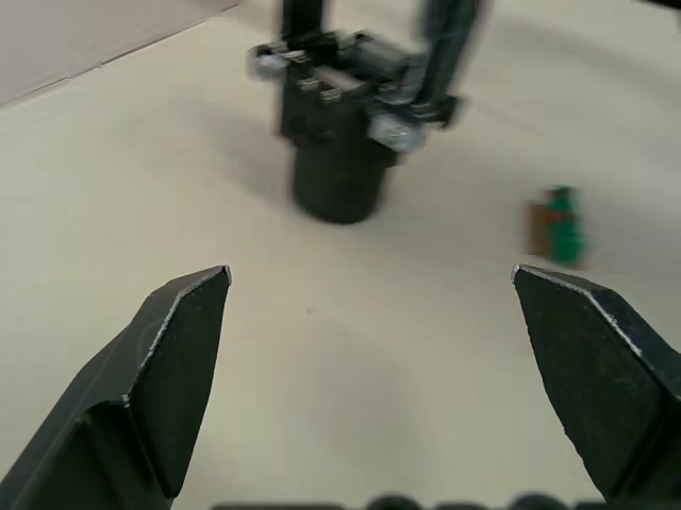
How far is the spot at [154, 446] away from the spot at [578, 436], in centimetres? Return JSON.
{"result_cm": 7.4}
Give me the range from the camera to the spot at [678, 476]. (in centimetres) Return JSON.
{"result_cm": 5.7}
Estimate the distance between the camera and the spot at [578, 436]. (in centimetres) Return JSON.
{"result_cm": 7.6}
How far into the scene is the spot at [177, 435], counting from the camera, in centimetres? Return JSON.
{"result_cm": 6.9}
